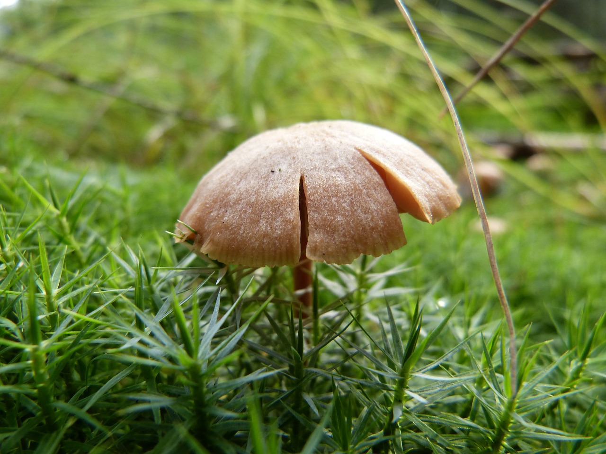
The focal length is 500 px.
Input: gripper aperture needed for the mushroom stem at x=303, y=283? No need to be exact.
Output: Approximately 3 millimetres.
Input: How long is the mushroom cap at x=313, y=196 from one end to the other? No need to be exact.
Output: 36 millimetres end to end.
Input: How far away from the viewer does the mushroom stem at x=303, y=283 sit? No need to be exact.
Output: About 81 millimetres from the camera.
